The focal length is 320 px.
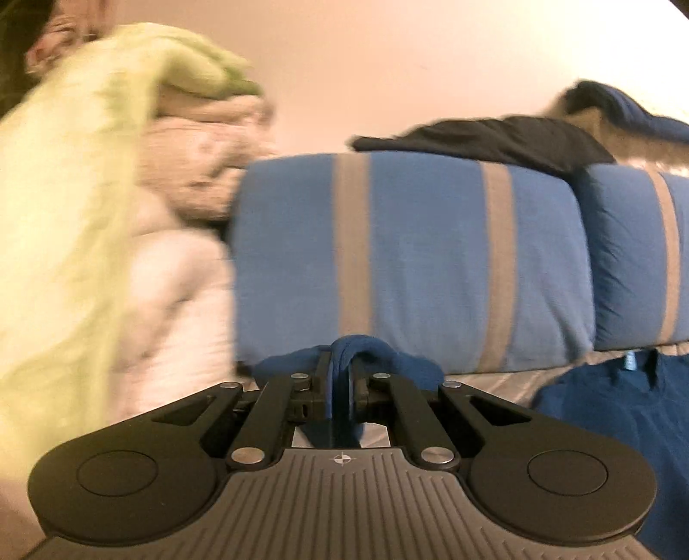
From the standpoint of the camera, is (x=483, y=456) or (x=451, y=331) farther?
(x=451, y=331)

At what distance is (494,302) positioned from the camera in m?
0.378

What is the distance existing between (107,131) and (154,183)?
0.157 meters

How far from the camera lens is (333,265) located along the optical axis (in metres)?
0.389

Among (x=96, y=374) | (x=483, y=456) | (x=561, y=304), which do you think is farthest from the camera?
(x=561, y=304)

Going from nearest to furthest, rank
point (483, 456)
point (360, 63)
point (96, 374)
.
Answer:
point (483, 456), point (96, 374), point (360, 63)

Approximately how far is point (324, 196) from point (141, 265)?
235 mm

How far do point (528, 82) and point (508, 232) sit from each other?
1.578 feet

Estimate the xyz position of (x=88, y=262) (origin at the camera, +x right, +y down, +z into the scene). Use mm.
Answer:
(-201, -21, 194)

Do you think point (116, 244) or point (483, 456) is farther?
point (116, 244)

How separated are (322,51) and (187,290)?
0.650 metres

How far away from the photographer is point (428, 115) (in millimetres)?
626

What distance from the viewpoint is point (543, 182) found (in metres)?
0.383

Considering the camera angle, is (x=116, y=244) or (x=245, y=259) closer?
(x=116, y=244)

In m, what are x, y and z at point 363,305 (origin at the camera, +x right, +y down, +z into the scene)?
(0.027, 0.021, 0.390)

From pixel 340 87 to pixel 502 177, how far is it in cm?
47.2

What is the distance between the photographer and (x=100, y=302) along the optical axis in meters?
0.201

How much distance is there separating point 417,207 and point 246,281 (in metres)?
0.235

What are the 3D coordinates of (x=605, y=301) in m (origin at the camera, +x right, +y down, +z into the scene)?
(0.405, 0.020, 0.365)

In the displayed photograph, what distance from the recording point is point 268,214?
40.4 cm

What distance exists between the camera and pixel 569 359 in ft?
1.244

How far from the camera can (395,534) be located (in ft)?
0.129

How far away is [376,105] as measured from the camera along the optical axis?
2.111 ft
